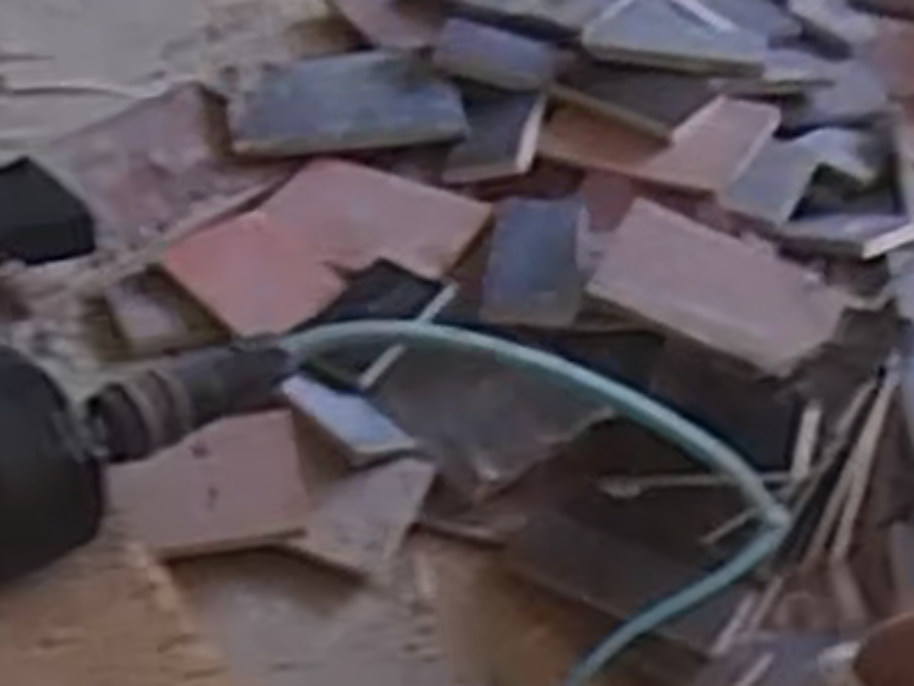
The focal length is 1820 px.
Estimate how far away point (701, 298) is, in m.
1.60
